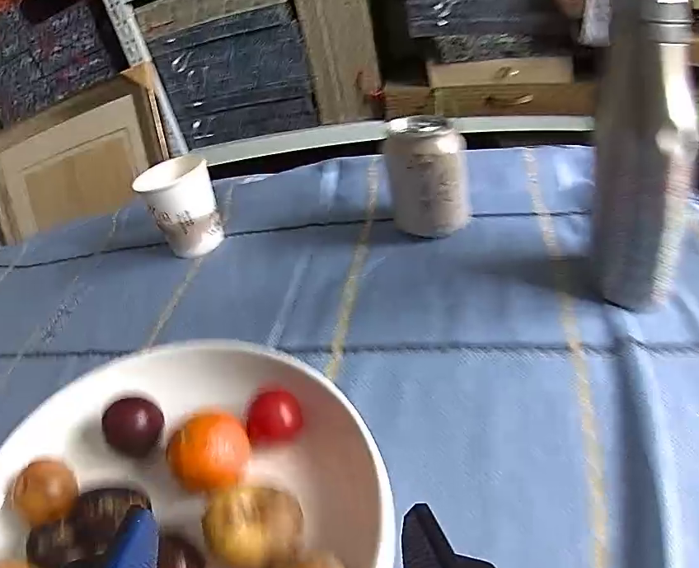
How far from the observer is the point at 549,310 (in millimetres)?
328

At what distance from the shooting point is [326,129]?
1.285 m

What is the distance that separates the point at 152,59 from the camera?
119.2 cm

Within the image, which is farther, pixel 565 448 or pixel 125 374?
pixel 125 374

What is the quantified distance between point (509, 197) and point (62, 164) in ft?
4.124

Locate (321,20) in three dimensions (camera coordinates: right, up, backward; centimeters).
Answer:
(-4.8, 65.3, -112.8)

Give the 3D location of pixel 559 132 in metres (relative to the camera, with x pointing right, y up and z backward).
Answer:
(0.532, 0.400, -1.175)

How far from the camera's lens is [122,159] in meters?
1.229

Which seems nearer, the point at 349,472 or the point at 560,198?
the point at 349,472

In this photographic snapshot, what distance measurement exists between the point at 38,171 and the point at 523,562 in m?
1.517

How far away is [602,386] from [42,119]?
149.3 centimetres

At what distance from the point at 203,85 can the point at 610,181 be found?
1179 millimetres

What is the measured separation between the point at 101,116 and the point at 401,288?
1.157 meters

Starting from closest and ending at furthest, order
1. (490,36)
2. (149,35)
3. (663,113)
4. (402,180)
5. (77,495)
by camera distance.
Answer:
1. (77,495)
2. (663,113)
3. (402,180)
4. (490,36)
5. (149,35)

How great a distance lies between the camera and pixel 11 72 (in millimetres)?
1239

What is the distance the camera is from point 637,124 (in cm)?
25.6

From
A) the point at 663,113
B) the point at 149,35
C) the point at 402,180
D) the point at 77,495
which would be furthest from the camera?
the point at 149,35

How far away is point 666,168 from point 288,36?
3.592 feet

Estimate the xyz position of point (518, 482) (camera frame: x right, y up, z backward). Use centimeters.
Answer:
(8.8, -9.6, -23.3)

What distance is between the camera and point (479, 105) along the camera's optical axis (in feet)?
3.822

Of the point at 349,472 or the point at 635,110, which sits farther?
the point at 635,110

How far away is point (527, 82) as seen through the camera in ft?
3.648

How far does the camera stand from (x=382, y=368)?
1.023ft
